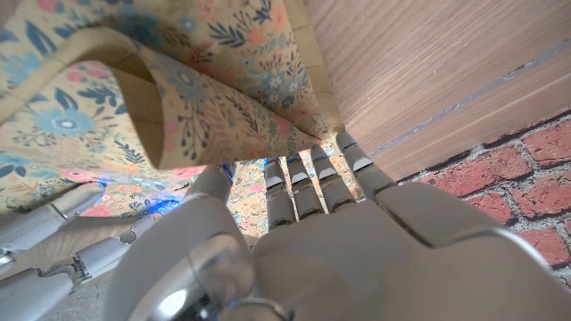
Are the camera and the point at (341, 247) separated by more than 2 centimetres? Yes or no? Yes
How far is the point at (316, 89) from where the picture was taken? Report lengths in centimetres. Around 11.7 centimetres
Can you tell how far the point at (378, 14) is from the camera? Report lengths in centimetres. Around 9.1 centimetres
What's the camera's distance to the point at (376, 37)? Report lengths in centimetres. Around 10.0 centimetres
